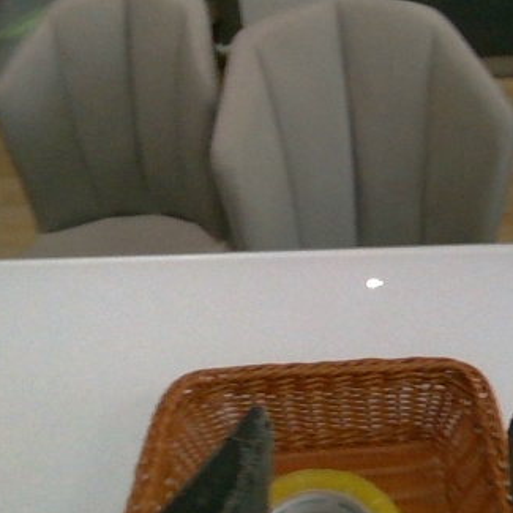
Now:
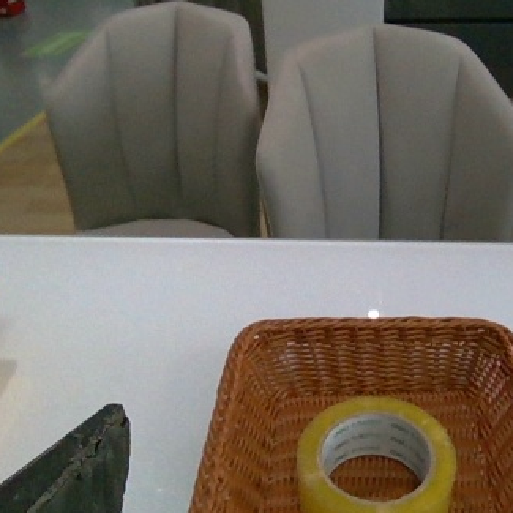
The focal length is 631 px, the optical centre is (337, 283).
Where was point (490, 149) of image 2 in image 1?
[469, 131]
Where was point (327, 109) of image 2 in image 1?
[289, 95]
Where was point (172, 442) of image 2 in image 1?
out of view
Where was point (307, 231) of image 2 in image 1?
[275, 229]
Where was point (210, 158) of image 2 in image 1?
[174, 150]
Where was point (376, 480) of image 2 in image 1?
out of view
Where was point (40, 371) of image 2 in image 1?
out of view
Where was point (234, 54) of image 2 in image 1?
[190, 35]
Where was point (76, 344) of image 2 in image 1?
[0, 395]
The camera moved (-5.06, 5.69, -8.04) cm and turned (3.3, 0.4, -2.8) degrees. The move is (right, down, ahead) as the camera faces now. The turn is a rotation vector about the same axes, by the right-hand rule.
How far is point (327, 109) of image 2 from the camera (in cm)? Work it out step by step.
In image 1: (289, 95)
Lens distortion: small
Without the rotation = (289, 95) rotated by (-3.3, -0.4, 2.8) degrees = (294, 132)
Disparity in x = 294 - 327 = -33 px
Pixels from centre = 294 - 337 = -43 px
Depth = (focal length * move right - pixels from centre * move ahead) / disparity = (631 * (-5.06) - (-43) * (-8.04)) / (-33) = (-3192.86 - 345.72) / (-33) = -3538.58 / (-33) = 107.2 cm
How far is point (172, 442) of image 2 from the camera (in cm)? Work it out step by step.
In image 1: out of view, so can't triangulate
Depth by eye: about 53.5 cm
